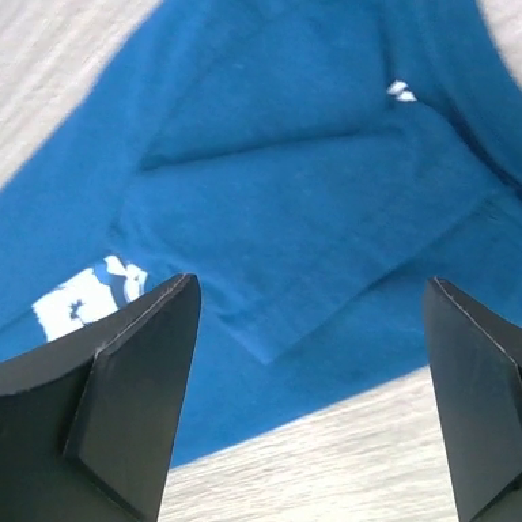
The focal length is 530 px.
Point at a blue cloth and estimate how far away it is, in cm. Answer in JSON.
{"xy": [248, 150], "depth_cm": 27.8}
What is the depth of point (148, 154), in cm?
30.9
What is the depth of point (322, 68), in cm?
24.7
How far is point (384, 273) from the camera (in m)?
0.250
